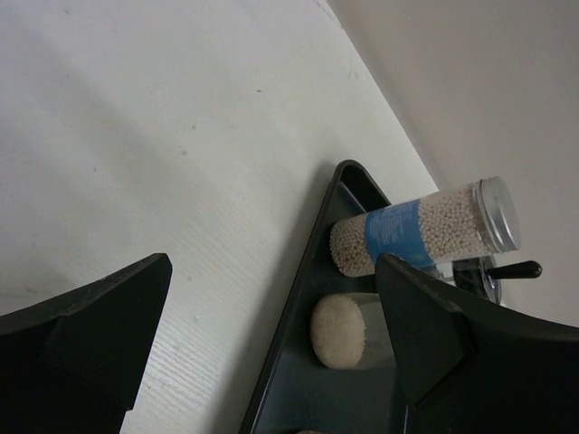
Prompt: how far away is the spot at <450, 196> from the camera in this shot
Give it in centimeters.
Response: 27.3

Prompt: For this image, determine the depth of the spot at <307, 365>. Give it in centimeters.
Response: 28.2

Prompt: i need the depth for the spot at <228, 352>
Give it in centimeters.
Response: 23.4

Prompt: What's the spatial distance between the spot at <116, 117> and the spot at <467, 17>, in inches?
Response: 18.1

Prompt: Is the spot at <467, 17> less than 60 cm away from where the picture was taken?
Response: Yep.

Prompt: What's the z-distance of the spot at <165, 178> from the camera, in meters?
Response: 0.230

